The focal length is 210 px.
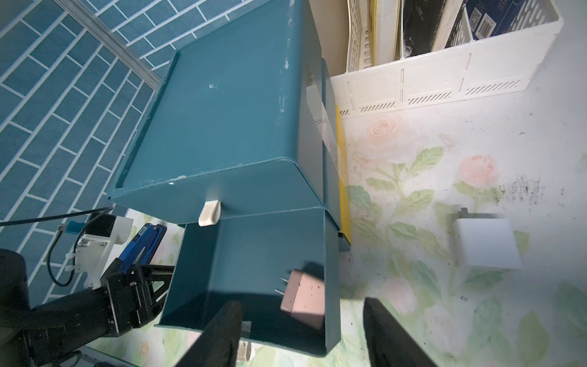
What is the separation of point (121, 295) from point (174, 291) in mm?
74

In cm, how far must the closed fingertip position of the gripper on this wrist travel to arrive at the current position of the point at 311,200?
8.9

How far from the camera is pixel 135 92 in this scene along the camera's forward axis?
701 mm

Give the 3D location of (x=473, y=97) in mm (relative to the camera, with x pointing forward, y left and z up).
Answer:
(326, -283, 135)

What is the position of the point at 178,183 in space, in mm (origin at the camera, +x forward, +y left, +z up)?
(162, 92, 4)

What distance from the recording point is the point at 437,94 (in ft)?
1.095

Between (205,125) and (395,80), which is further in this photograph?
(395,80)

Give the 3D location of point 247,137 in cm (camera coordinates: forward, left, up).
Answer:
(14.7, 3.4, 3.4)

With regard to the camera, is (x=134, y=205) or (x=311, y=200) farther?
(x=134, y=205)

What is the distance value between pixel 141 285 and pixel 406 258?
340 millimetres

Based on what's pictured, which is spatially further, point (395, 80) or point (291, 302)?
point (395, 80)

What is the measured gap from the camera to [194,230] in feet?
0.889

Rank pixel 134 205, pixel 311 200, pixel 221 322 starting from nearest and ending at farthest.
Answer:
pixel 221 322, pixel 311 200, pixel 134 205

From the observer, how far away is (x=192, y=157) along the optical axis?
163 mm

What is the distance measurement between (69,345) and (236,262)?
17.8 centimetres

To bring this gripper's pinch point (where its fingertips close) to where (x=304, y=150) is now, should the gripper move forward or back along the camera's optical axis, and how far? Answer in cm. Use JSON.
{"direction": "forward", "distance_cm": 5.2}

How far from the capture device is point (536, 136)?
27.5cm

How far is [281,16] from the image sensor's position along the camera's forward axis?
0.197 metres

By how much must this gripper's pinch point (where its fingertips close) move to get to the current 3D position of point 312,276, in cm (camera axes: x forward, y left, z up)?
(11.7, -1.8, -3.3)

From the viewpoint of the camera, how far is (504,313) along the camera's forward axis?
0.220 metres

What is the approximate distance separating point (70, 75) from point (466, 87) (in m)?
0.914

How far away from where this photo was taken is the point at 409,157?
1.078 ft

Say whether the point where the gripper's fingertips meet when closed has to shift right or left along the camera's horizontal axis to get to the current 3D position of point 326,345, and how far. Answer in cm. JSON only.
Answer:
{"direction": "right", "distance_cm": 2.3}

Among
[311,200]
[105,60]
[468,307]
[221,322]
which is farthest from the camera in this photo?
[105,60]

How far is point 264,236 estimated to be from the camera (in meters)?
0.278

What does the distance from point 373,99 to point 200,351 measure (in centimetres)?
39.2

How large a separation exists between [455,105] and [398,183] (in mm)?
158
